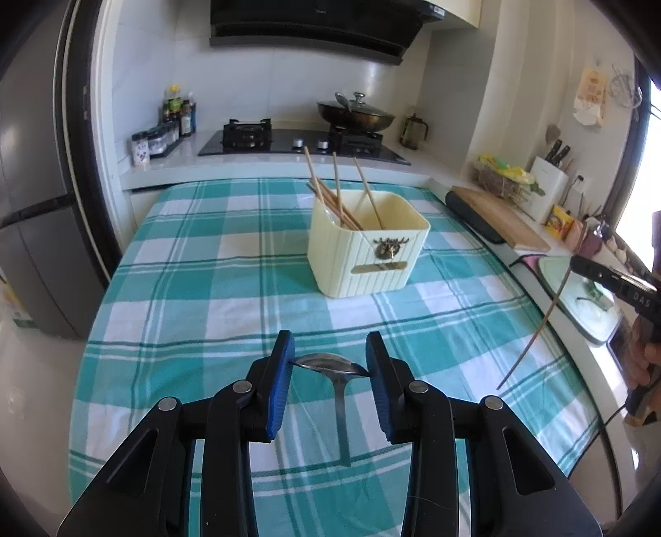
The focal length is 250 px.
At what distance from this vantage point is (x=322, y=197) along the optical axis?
1.222 feet

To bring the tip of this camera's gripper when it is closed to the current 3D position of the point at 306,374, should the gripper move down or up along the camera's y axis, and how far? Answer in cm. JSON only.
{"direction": "down", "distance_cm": 9.0}

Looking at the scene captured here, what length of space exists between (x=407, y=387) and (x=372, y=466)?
224 mm

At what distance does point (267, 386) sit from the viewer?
0.075 m

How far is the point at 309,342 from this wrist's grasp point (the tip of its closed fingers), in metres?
0.211

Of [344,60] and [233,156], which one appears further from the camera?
[344,60]

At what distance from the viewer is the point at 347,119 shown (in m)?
0.807

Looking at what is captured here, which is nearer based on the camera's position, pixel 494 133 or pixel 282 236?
pixel 282 236

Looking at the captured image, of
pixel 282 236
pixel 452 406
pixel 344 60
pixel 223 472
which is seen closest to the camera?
pixel 223 472

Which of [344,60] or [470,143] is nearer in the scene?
[470,143]

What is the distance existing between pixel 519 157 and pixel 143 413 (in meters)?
1.343

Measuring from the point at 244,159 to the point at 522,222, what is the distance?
88.0cm

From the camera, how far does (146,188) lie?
0.615 m

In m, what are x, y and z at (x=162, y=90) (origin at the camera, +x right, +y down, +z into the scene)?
(-0.703, -0.772, 0.694)

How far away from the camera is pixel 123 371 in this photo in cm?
23.4

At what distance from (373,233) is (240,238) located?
0.278 metres

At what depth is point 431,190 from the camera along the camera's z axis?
81.2 cm

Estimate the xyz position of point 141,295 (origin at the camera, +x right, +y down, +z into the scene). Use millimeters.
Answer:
(-299, 36, 329)

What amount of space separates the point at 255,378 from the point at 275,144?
0.900 metres

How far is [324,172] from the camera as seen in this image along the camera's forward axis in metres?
0.726

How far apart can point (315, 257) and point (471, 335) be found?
11.61 inches

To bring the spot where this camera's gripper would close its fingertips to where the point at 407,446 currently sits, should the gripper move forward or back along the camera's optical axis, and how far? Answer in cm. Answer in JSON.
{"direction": "forward", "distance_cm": 10.6}

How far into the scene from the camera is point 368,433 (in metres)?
0.248

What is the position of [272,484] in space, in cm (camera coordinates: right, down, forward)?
(-5.7, 21.3, 18.7)

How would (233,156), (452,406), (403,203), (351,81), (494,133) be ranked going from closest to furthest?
1. (452,406)
2. (403,203)
3. (233,156)
4. (494,133)
5. (351,81)

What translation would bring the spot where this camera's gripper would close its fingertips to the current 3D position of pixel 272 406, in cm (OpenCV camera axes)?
(-1.7, 0.6, -6.2)

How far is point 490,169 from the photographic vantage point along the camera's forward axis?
809mm
